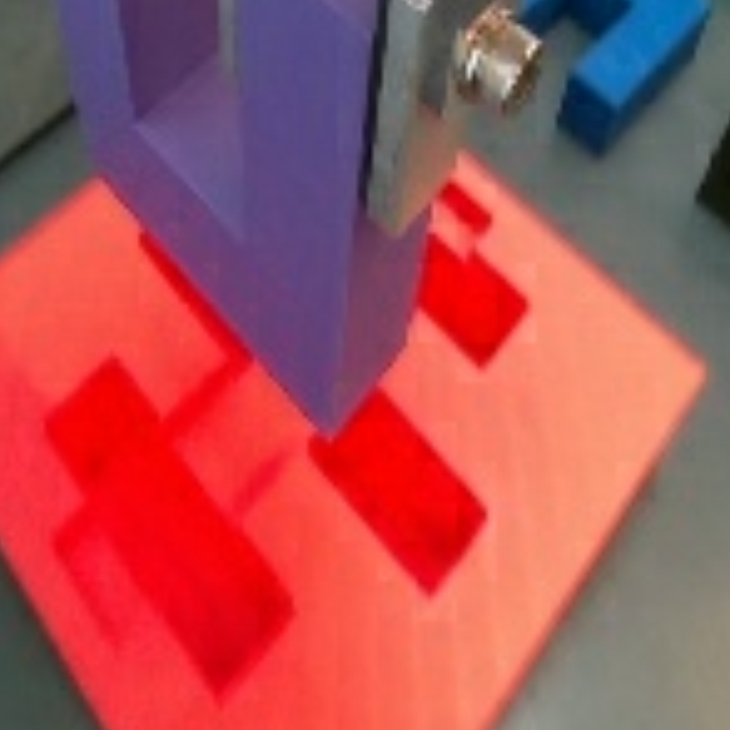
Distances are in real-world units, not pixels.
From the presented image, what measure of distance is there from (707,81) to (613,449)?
0.831 ft

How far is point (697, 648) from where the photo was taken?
0.331 m

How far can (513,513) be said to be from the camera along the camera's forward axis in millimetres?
289

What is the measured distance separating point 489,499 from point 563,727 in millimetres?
77

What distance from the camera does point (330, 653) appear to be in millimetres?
263

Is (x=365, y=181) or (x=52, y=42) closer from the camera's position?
(x=365, y=181)

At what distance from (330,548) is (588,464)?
9.9 centimetres

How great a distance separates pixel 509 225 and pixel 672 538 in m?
0.121

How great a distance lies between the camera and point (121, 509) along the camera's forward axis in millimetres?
276

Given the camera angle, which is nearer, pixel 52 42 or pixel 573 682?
pixel 573 682

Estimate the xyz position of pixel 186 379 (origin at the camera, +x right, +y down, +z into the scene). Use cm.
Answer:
(-7.0, 0.4, 29.9)

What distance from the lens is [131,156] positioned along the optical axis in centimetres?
19.5

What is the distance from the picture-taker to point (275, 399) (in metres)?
0.310

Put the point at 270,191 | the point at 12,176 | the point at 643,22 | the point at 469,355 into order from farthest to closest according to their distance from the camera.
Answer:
the point at 643,22 > the point at 12,176 > the point at 469,355 > the point at 270,191

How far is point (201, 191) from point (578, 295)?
0.646 feet

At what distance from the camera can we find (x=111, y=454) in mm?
284

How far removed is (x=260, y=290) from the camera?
0.178 metres

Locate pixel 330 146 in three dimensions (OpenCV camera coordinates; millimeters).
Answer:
(-6, -28, 131)

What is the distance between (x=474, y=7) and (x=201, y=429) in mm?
217

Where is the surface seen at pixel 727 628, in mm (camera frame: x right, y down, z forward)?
(144, 78, 336)

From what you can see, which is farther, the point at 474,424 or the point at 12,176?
the point at 12,176

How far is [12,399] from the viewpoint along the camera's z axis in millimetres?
288

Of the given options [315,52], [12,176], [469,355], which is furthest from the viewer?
[12,176]
